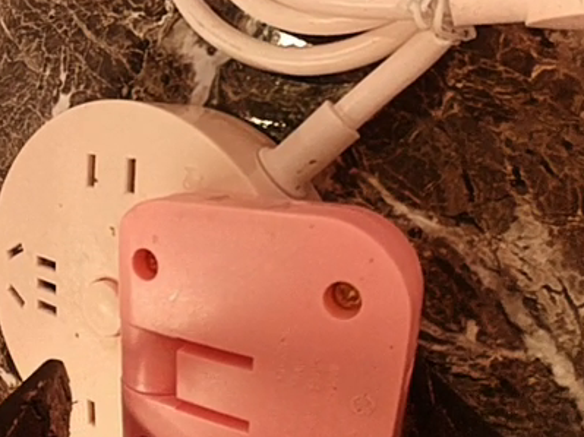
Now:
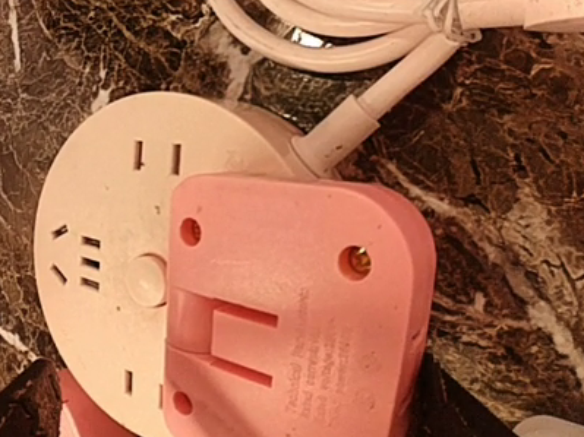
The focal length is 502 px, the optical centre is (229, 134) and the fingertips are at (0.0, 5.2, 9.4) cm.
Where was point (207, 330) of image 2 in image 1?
[171, 371]
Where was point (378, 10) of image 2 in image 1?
[356, 5]
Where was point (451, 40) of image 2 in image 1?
[441, 38]
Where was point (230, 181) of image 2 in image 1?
[189, 208]
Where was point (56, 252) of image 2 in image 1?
[12, 272]
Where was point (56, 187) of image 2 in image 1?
[9, 203]
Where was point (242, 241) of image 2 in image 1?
[206, 275]
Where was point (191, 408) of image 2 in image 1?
out of view
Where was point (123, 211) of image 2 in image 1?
[78, 231]
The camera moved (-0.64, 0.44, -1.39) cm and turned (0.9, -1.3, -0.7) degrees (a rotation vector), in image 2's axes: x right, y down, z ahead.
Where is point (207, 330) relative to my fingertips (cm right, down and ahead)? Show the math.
Same point in image 1: (171, 371)
Lens distortion: too large to triangulate
Depth ≈ 9.8 cm
Right of the camera ≈ -0.4 cm
Down from the camera ≈ 4.0 cm
From the fingertips = (right, down, depth) - fingertips = (-0.4, 4.0, 9.8) - (0.0, 5.2, 9.4) = (-0.4, -1.2, 0.4) cm
Would closing now pinch that exact spot? maybe
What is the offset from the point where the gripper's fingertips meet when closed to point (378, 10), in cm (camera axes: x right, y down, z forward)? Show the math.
Same point in image 1: (356, 5)
Lens distortion: small
With the camera's turn undone = (356, 5) rotated by (-0.9, 1.3, 0.7) degrees = (369, 14)
Parallax in x = 369 - 378 = -9 px, too small to triangulate
Depth ≈ 10.6 cm
Right of the camera ≈ 3.3 cm
Down from the camera ≈ -2.7 cm
From the fingertips = (right, down, depth) - fingertips = (3.3, -2.7, 10.6) - (0.0, 5.2, 9.4) = (3.3, -7.9, 1.2) cm
Would closing now pinch that exact spot? no
